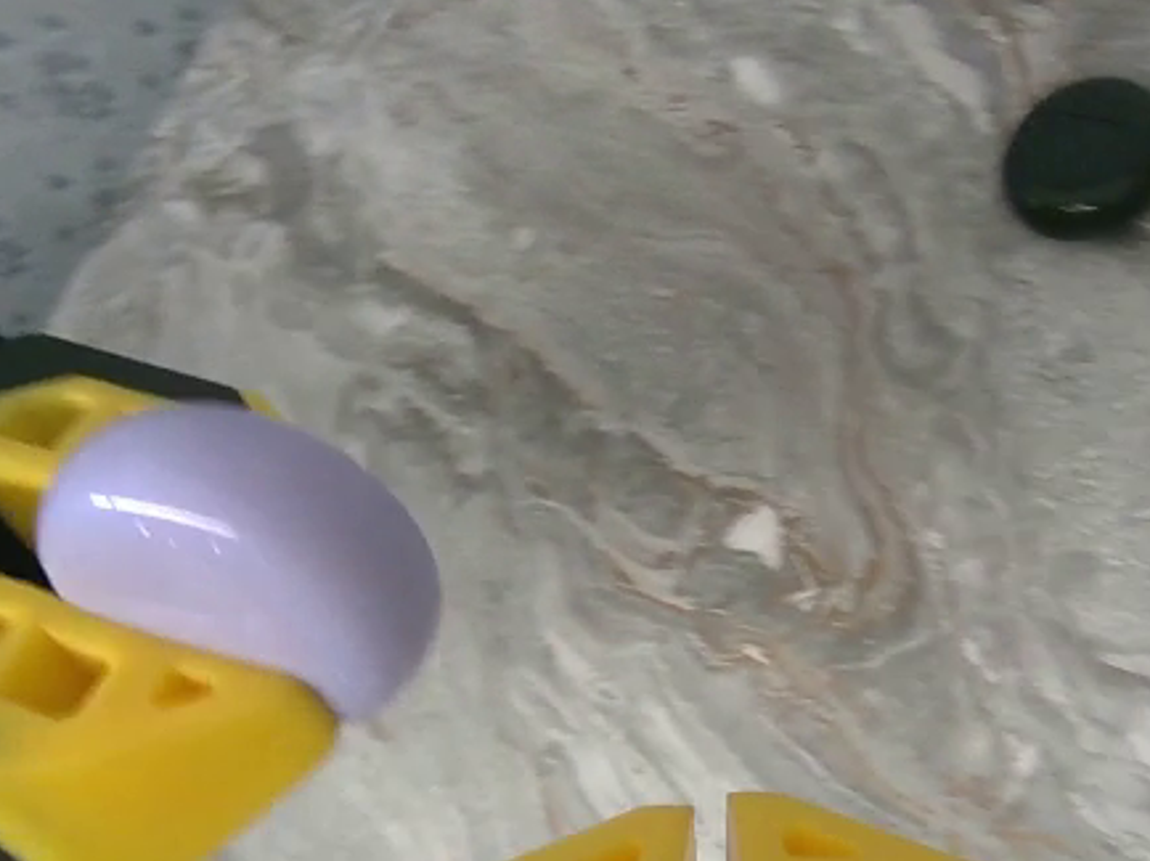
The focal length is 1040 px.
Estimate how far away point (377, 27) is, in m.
0.544
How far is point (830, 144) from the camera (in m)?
0.364
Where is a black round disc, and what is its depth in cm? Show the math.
Position in the image: (1093, 154)
Endpoints: (1089, 80), (1089, 237)
Size in pixels = 237 − 80 = 157 px
Physical size ≈ 4.7 cm
Distance from the camera = focal length × physical size ÷ size in pixels = 1040 × 4.7 ÷ 157 = 31.1 cm
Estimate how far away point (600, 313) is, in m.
0.394
